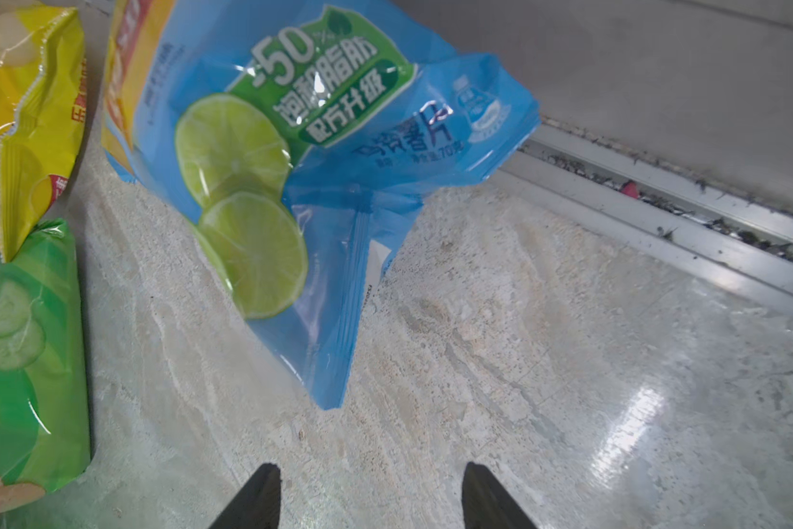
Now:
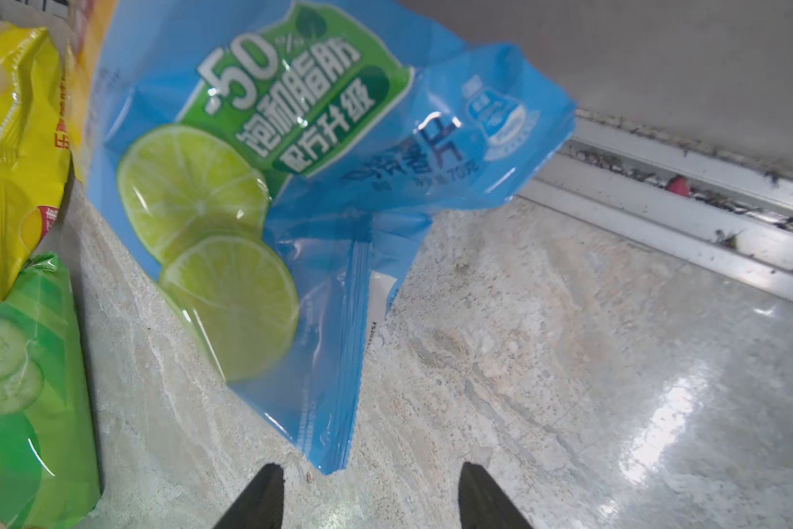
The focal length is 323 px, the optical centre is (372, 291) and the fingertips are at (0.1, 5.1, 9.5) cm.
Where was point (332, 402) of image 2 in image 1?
[333, 346]
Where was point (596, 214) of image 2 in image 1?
[561, 205]
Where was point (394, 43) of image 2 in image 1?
[403, 44]
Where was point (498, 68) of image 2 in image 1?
[481, 71]
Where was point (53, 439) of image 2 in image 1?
[51, 398]
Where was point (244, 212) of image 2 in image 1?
[268, 176]
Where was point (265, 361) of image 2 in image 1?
[278, 305]
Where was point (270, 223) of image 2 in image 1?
[288, 188]
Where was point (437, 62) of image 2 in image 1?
[435, 61]
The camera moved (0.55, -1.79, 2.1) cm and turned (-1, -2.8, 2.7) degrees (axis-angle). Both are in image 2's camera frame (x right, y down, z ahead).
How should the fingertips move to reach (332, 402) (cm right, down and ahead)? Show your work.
In image 1: (333, 346)
Lens distortion: small
Corrected for the turn = (333, 346) rotated by (1, 2.8, -2.7) degrees = (351, 341)
Disparity in y = 341 − 402 = -61 px
Pixels from centre = 341 − 291 = 50 px
Depth = (focal length × move down − pixels from centre × move ahead) ÷ disparity = (323 × (-1.79) − 50 × 2.1) ÷ (-61) = (-578.17 − 105) ÷ (-61) = -683.17 ÷ (-61) = 11.2 cm
Right of the camera ≈ -1.4 cm
Down from the camera ≈ 3.6 cm
Offset = (right, down, depth) − fingertips = (-1.4, 3.6, 11.2) − (0.1, 5.1, 9.5) = (-1.5, -1.5, 1.7) cm
If I closed now, would that point be between the fingertips? no
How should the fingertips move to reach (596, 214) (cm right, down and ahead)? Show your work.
In image 1: (561, 205)
Lens distortion: small
Corrected for the turn = (561, 205) rotated by (1, 2.8, -2.7) degrees = (579, 187)
Disparity in y = 187 − 214 = -27 px
Pixels from centre = 187 − 291 = -104 px
Depth = (focal length × move down − pixels from centre × move ahead) ÷ disparity = (323 × (-1.79) − (-104) × 2.1) ÷ (-27) = (-578.17 − (-218.4)) ÷ (-27) = -359.77 ÷ (-27) = 13.3 cm
Right of the camera ≈ 9.3 cm
Down from the camera ≈ -3.0 cm
Offset = (right, down, depth) − fingertips = (9.3, -3.0, 13.3) − (0.1, 5.1, 9.5) = (9.2, -8.1, 3.8) cm
If I closed now, would that point be between the fingertips? no
